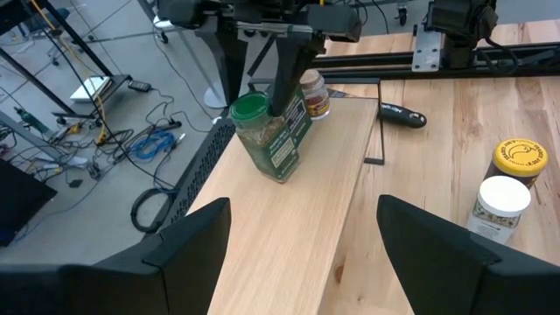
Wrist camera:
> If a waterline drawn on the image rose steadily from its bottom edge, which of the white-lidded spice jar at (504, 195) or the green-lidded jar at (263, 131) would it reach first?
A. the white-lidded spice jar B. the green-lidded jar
A
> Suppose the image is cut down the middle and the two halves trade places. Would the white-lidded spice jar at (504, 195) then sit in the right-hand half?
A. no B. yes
A
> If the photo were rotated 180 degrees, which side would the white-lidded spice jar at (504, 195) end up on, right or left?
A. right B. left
B
